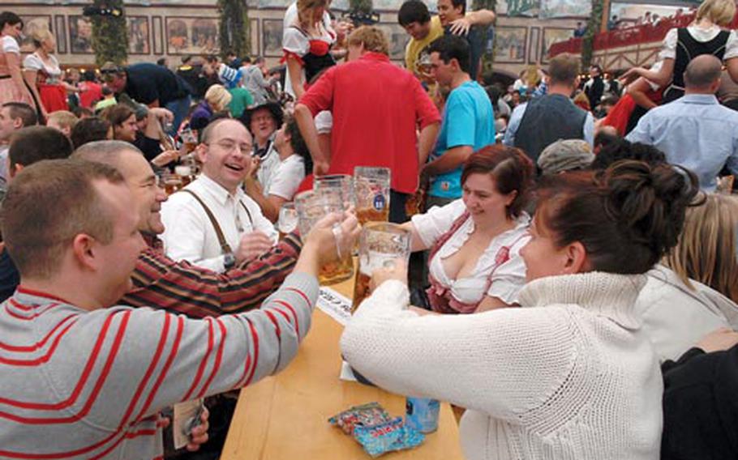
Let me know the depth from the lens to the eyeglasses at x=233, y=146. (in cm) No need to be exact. 248 centimeters.
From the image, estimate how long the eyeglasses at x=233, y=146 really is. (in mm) 140 millimeters.
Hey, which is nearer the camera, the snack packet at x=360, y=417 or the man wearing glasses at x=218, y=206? The snack packet.
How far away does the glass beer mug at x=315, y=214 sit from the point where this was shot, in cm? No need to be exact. 169 centimeters.
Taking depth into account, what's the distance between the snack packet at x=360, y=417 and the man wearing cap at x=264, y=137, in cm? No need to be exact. 269 centimeters.
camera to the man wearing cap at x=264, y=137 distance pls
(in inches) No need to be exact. 162 inches.
